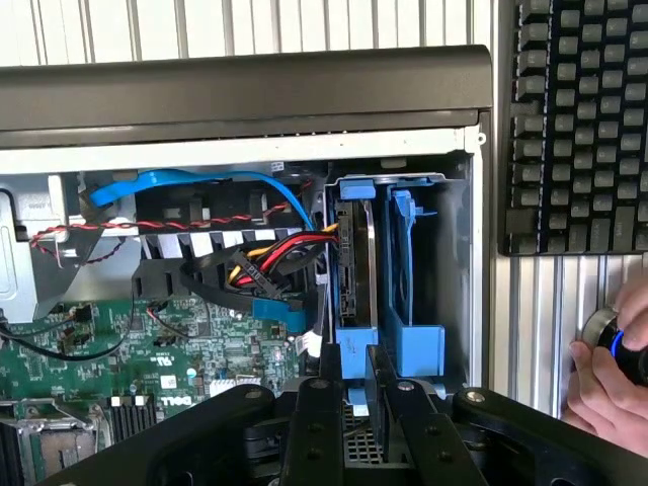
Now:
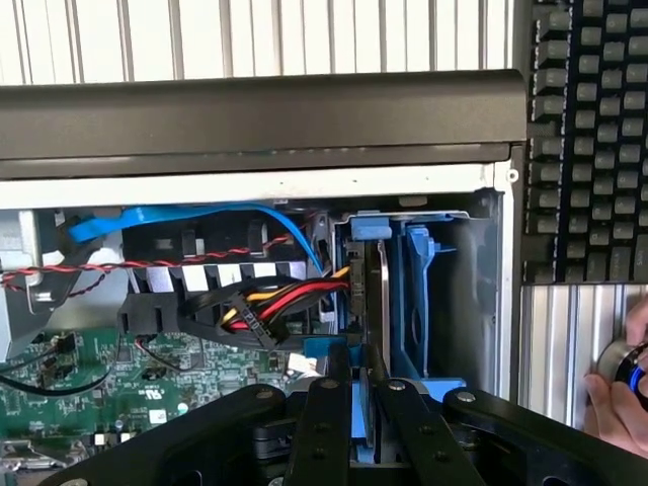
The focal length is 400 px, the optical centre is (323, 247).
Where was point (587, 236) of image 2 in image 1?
[568, 208]
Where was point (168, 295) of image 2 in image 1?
[177, 260]
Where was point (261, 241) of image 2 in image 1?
[261, 209]
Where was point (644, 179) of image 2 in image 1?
[622, 154]
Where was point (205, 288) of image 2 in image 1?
[210, 251]
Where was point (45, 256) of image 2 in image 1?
[70, 218]
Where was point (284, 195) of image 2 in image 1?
[278, 158]
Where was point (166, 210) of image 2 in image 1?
[176, 174]
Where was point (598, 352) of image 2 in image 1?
[583, 321]
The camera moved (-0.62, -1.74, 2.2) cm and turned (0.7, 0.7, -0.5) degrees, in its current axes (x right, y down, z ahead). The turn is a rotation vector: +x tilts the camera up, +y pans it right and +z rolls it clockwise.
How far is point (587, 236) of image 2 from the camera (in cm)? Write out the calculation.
Match in image 1: (568, 208)
Lens distortion: small
Corrected for the turn = (568, 208) rotated by (-0.7, -0.7, 0.5) degrees = (561, 215)
Disparity in x = 561 - 587 = -26 px
Pixels from centre = 561 - 323 = 238 px
Depth = (focal length × move right - pixels from centre × move ahead) / disparity = (400 × (-0.62) - 238 × 2.2) / (-26) = (-248 - 523.6) / (-26) = -771.6 / (-26) = 29.7 cm
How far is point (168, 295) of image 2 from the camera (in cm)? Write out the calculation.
Match in image 1: (177, 260)
Lens distortion: small
Corrected for the turn = (177, 260) rotated by (-0.7, -0.7, 0.5) degrees = (171, 264)
Disparity in y = 264 - 295 = -31 px
Pixels from centre = 264 - 247 = 17 px
Depth = (focal length × move down - pixels from centre × move ahead) / disparity = (400 × (-1.74) - 17 × 2.2) / (-31) = (-696 - 37.4) / (-31) = -733.4 / (-31) = 23.7 cm
